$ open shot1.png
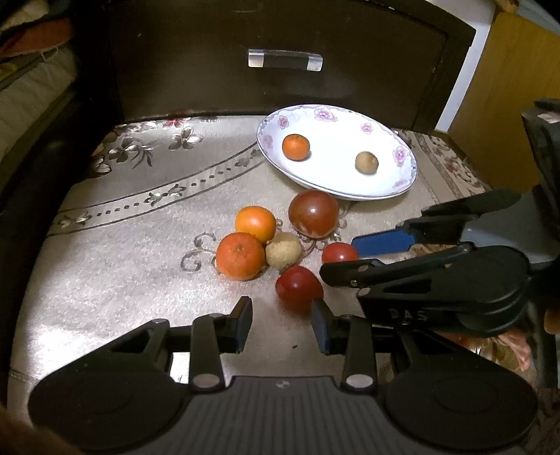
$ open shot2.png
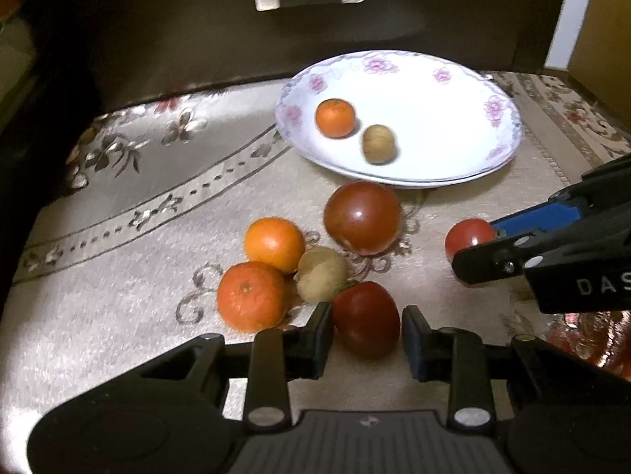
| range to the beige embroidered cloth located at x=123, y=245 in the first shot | 7.7 in |
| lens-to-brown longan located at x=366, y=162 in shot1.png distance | 10.4 in |
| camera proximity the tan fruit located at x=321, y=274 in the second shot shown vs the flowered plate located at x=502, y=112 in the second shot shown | The tan fruit |
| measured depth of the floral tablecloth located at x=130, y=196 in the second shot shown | 8.5 in |
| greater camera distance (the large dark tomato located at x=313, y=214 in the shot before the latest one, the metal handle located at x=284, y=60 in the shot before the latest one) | The metal handle |
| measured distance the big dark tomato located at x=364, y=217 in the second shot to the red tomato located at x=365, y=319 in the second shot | 2.2 in |
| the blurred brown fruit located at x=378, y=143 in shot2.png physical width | 0.9 in |
